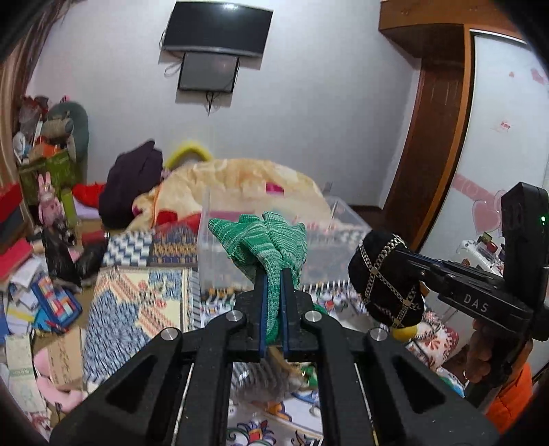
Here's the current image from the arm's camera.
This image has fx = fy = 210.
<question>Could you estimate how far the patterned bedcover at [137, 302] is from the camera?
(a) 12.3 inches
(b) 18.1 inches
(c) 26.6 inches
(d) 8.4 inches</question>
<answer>d</answer>
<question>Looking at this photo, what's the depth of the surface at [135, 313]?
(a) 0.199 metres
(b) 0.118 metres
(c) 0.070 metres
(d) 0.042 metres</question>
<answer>a</answer>
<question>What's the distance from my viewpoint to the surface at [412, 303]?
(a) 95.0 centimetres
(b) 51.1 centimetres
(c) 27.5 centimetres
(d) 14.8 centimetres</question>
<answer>d</answer>
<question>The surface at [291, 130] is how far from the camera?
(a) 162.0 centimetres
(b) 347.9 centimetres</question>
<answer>a</answer>
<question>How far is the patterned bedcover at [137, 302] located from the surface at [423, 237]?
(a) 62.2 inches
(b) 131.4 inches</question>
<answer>a</answer>
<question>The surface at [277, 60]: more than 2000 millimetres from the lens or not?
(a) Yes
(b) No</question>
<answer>b</answer>
